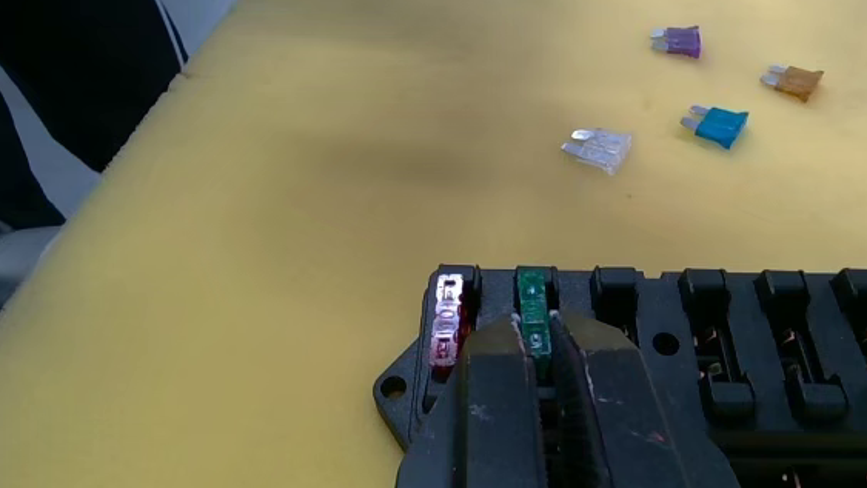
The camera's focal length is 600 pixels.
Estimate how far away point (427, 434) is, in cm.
6.8
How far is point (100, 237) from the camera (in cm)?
15.4
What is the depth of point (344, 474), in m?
0.12
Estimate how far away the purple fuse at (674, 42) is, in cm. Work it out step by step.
Actual size ≈ 1.8 cm
Edges: (652, 42), (699, 42)
Size in pixels = 699 - 652 = 47 px
Distance = focal length × actual size / size in pixels = 600 × 1.8 / 47 = 23.0 cm
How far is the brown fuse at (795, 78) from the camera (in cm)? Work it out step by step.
Actual size ≈ 1.9 cm
Edges: (768, 67), (815, 87)
Size in pixels = √((815 - 768)² + (87 - 67)²) = 51 px
Distance = focal length × actual size / size in pixels = 600 × 1.9 / 51 = 22.4 cm
